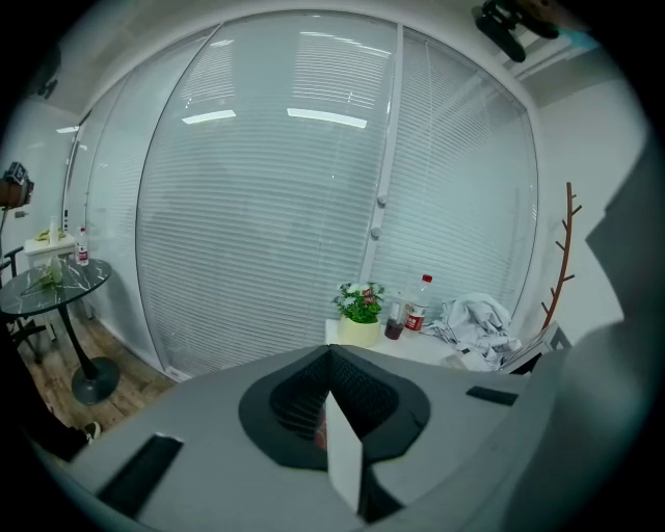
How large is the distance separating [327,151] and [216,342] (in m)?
0.892

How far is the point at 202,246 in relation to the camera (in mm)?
491

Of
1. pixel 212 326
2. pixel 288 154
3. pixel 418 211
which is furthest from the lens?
pixel 212 326

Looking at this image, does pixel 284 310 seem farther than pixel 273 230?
Yes

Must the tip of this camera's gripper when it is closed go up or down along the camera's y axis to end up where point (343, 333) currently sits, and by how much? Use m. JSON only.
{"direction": "down", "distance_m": 0.135}

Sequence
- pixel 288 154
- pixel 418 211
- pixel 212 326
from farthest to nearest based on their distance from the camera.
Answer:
pixel 212 326, pixel 418 211, pixel 288 154

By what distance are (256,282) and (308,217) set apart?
291mm

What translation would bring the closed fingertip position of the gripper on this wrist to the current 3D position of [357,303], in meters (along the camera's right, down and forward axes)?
(0.058, 0.047, 0.297)

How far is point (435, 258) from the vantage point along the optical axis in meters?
0.539

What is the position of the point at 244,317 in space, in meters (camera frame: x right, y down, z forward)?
(-0.345, 0.201, 0.551)

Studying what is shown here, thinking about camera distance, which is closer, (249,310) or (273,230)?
(273,230)

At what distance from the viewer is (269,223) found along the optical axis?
1.610ft

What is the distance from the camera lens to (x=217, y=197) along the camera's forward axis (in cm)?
46.1

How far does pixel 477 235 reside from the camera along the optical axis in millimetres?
529

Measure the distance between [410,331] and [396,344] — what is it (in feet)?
0.257

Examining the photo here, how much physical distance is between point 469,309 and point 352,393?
2.155ft

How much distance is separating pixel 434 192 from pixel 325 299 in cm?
56.4

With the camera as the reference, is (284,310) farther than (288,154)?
Yes

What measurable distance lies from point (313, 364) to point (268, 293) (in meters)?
0.507

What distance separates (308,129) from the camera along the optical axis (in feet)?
1.397

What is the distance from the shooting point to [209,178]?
0.442m

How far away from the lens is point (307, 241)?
1.666 ft

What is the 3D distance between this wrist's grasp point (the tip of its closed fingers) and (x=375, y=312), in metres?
0.349

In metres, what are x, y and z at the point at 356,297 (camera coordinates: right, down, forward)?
(0.063, 0.083, 0.405)

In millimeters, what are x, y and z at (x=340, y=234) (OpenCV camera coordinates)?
(24, -105, 508)

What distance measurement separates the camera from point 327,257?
1.709 ft

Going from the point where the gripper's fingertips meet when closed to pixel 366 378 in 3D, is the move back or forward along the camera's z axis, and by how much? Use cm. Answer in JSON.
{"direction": "back", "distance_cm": 4.5}
